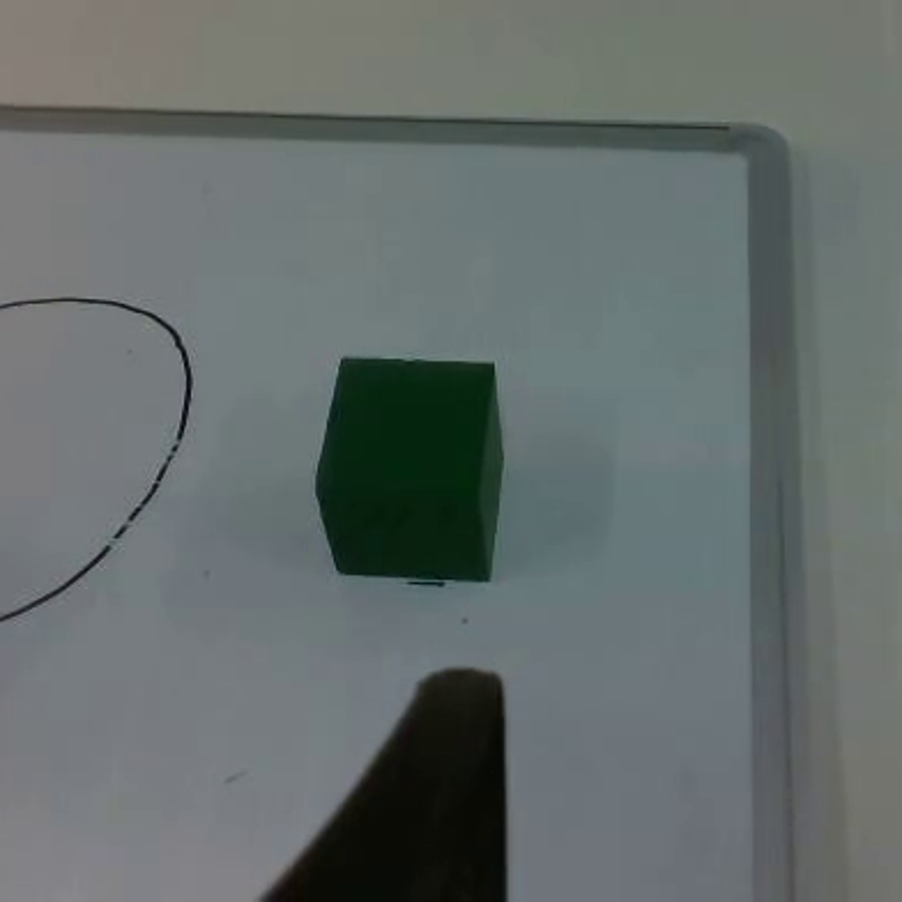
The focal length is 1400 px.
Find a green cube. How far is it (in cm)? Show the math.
Location: (410, 470)
Edges: (406, 576), (413, 362)
Size in pixels = sqrt((413 - 406)^2 + (576 - 362)^2) = 214 px
True size: about 6.6 cm
Depth = focal length * true size / size in pixels = 1400 * 6.6 / 214 = 43.2 cm
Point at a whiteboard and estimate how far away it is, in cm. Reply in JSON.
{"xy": [148, 728], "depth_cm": 40.4}
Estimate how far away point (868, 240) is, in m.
0.53
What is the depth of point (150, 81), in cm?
60.8
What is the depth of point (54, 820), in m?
0.39
